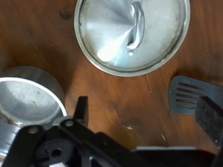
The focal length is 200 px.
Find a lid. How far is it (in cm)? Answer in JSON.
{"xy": [106, 22], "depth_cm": 33.9}
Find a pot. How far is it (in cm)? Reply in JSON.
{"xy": [46, 76], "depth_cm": 34.2}
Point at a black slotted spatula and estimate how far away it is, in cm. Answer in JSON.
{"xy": [182, 92], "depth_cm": 41.0}
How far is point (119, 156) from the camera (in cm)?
8.2
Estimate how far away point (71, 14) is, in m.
0.331
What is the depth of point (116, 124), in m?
0.440
